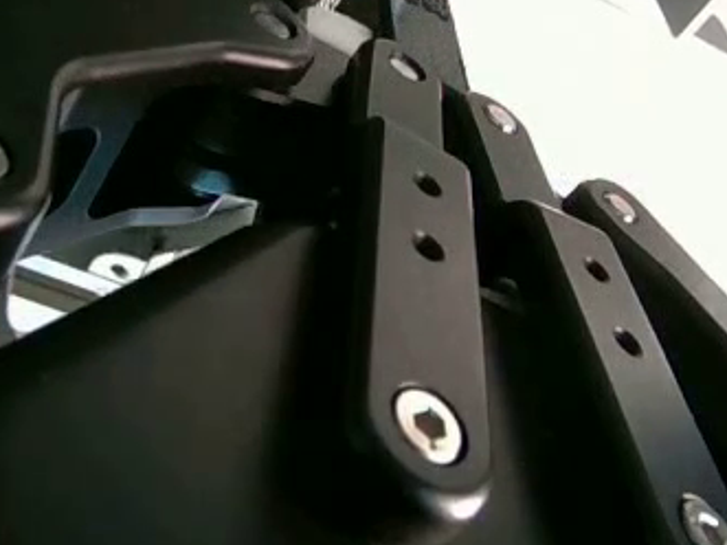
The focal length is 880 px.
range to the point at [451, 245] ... 93mm.
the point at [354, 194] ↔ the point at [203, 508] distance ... 43mm.
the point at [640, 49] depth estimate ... 392mm.
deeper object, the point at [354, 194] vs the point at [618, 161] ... The point at [618, 161].
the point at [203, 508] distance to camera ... 64mm.
